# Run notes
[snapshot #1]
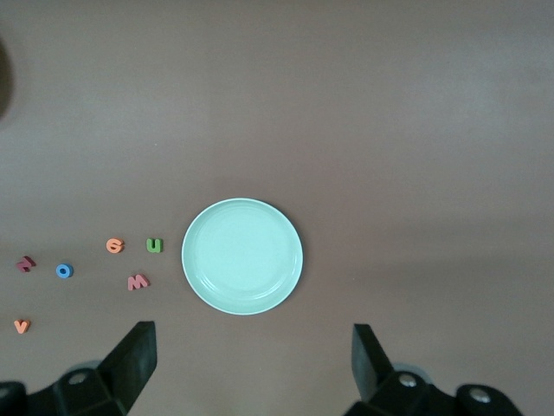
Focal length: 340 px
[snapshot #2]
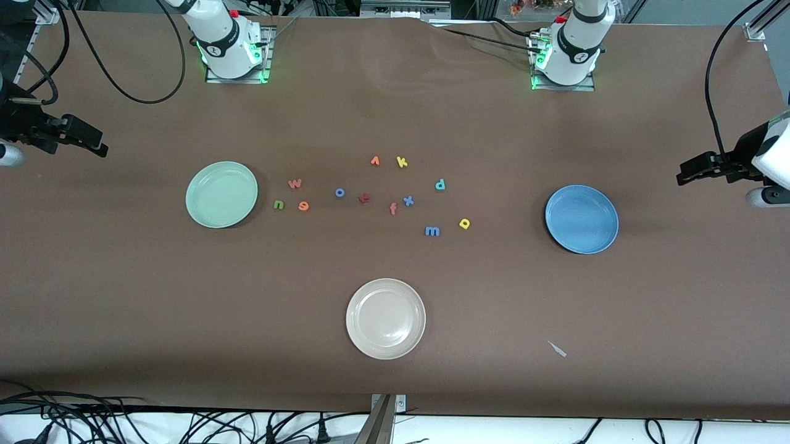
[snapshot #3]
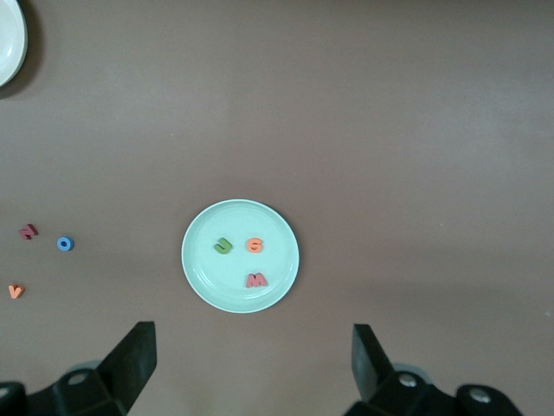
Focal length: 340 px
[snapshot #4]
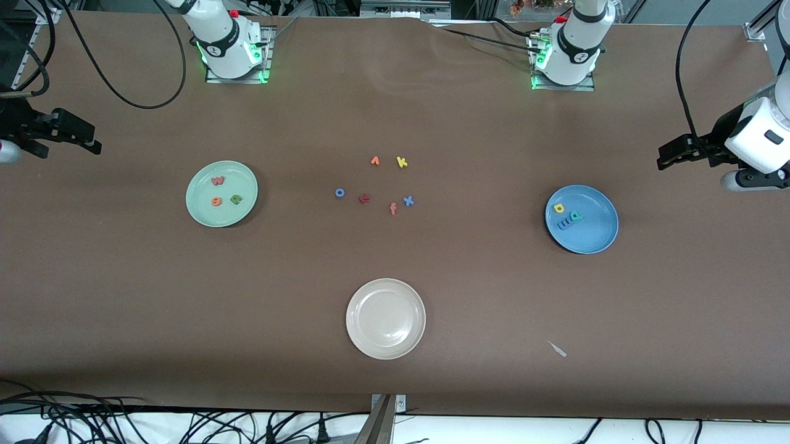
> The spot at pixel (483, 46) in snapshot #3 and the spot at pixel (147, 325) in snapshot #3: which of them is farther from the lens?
spot at pixel (483, 46) in snapshot #3
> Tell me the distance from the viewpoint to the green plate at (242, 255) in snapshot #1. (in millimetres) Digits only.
566
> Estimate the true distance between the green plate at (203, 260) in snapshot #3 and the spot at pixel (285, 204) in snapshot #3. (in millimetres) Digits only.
173
